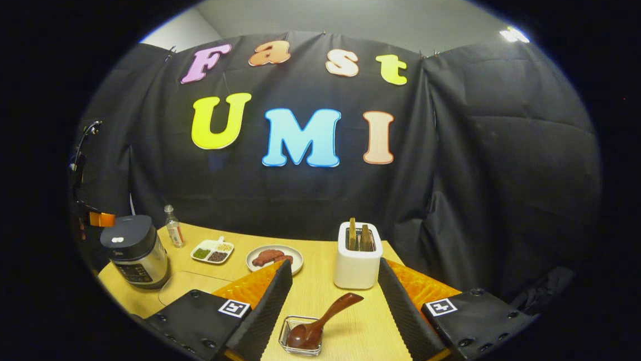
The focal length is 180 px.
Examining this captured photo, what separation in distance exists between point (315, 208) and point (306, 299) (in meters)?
0.52

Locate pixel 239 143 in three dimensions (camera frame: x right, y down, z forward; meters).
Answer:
(-0.379, -0.198, 0.768)

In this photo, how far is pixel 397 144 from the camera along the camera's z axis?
0.87m

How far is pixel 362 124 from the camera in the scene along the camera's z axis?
846 mm

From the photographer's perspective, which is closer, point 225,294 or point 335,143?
point 225,294

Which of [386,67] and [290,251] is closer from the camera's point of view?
[290,251]

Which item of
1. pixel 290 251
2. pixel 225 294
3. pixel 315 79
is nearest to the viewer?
pixel 225 294

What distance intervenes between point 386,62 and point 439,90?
1.254 ft

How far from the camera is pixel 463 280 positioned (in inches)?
19.42

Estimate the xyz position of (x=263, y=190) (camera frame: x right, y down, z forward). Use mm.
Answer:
(-269, 50, 815)

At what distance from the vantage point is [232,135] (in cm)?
75.6

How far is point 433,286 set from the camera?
0.259ft

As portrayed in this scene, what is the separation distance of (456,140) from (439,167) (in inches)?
7.60

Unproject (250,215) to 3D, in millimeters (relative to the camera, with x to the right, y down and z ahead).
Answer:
(-341, 188, 816)

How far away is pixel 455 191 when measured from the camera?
0.68 m

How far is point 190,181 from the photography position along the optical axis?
0.74 m

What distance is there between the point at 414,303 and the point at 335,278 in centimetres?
44.6

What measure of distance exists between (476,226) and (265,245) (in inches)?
36.08

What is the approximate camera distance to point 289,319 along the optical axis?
296mm

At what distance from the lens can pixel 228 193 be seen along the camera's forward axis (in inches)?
30.97

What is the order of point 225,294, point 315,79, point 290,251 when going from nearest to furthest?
point 225,294, point 290,251, point 315,79

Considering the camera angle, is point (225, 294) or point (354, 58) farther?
point (354, 58)

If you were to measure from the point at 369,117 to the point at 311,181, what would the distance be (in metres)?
0.47
